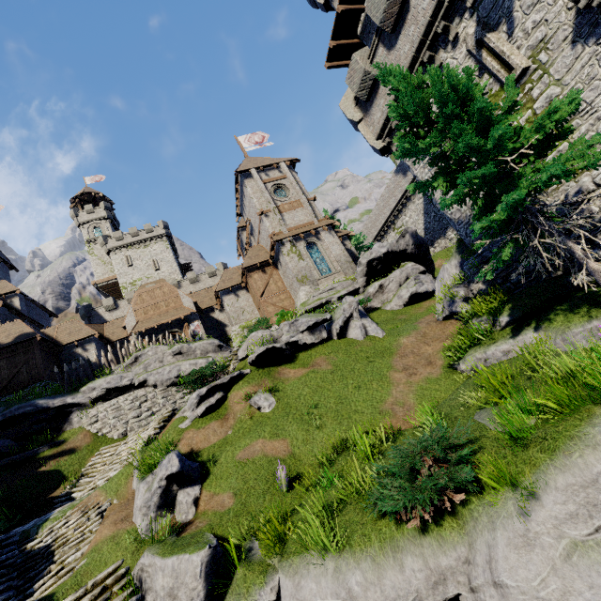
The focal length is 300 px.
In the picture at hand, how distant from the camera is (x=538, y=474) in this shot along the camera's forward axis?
4160 mm

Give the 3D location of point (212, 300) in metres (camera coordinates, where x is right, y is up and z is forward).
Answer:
(-9.98, -0.05, 34.16)

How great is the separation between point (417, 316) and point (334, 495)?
13.2m

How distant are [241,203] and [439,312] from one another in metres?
25.8

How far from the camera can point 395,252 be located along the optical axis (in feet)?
77.6

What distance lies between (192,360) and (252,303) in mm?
12340

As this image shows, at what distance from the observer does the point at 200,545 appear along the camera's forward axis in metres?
6.76

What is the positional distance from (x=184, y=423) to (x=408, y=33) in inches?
753

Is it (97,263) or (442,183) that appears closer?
(442,183)

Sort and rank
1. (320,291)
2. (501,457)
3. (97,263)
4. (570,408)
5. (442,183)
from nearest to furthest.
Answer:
(570,408)
(501,457)
(442,183)
(320,291)
(97,263)

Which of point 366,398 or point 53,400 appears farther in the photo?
point 53,400

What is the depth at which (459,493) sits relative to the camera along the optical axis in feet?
16.3

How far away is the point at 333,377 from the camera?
1368 cm

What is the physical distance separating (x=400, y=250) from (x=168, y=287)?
22735 mm

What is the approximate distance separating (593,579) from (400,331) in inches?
504

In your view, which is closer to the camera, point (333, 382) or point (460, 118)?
point (460, 118)

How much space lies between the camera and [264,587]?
5953 mm

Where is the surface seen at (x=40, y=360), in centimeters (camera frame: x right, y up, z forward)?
(-2021, -464, 2339)

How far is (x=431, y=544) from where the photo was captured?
470 centimetres

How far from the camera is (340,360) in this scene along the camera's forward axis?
14844 mm

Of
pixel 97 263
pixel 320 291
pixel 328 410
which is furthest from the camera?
pixel 97 263

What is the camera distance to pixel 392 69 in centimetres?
1023

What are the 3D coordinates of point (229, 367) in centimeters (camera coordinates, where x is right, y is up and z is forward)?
(-387, -367, 1641)
